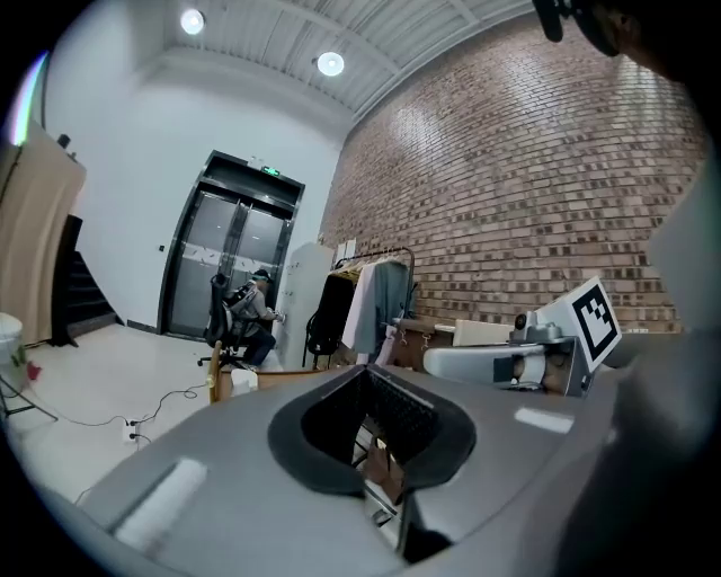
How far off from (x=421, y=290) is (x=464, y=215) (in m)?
0.624

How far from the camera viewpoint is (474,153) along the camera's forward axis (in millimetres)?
1012

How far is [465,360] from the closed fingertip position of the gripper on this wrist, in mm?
76

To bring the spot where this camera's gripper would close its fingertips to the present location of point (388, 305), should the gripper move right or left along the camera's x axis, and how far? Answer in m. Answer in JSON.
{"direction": "right", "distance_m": 0.157}

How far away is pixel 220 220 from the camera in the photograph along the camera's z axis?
243.0 cm

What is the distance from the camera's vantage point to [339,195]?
2.963m

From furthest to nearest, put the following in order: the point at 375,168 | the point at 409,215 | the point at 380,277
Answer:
the point at 375,168
the point at 409,215
the point at 380,277

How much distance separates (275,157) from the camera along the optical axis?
2747mm

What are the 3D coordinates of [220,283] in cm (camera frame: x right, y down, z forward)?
(-156.2, -1.2, 157.4)

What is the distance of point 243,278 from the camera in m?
2.757

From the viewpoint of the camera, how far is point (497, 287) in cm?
82.1

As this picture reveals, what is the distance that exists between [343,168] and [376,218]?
7.300 ft

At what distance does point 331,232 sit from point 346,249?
75.8 cm

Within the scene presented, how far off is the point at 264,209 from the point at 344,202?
1.621 m

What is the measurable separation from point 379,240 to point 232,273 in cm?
264.7

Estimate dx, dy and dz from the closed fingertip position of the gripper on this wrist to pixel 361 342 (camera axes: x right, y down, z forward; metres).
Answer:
(-0.011, 0.261, 0.794)

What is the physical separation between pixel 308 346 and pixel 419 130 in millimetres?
2801

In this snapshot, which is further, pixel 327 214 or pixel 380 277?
pixel 327 214

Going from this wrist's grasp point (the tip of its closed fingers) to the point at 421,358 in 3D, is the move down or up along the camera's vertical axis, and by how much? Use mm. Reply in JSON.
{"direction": "down", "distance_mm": 230}

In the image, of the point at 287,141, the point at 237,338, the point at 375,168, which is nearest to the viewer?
the point at 237,338

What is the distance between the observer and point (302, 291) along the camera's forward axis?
7.472ft

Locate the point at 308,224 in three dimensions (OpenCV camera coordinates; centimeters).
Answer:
(-109.6, -122.5, 331.0)

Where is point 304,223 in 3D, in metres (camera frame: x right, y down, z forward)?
(-1.152, -1.234, 3.257)

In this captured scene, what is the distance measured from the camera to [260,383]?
2.161 ft

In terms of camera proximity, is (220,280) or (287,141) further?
(287,141)

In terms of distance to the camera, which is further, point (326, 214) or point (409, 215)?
point (326, 214)

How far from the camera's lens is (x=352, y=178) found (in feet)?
8.868
